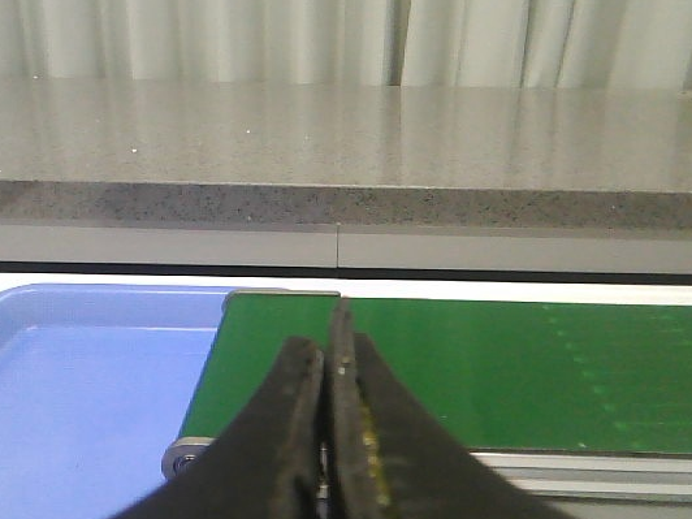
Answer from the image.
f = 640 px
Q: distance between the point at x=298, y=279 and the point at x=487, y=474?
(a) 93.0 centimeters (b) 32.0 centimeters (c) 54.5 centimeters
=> c
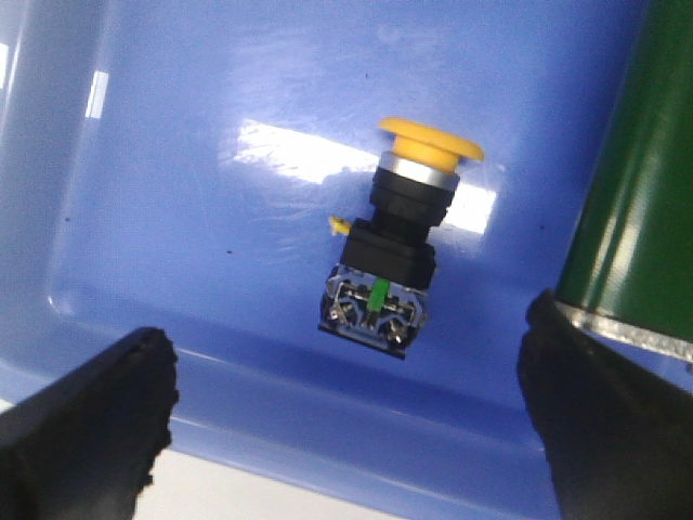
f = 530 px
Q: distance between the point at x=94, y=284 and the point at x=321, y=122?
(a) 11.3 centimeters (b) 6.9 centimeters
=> a
